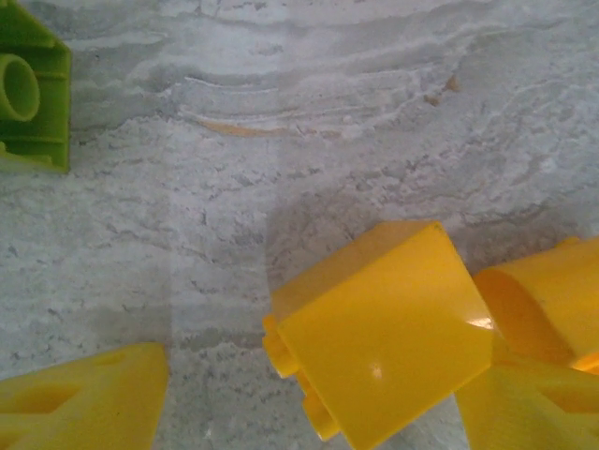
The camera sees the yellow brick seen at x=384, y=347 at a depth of 7.1 centimetres.
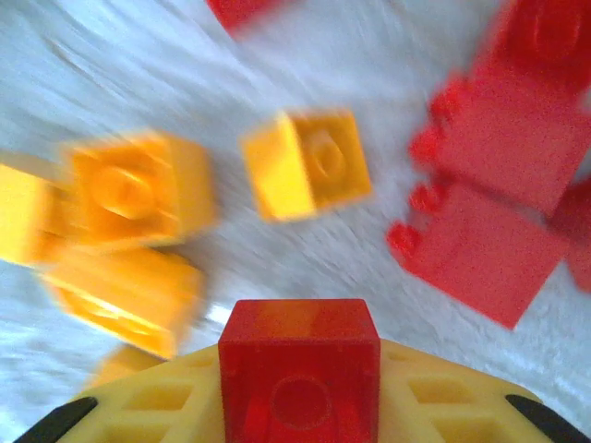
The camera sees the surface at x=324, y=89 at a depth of 13.7 centimetres.
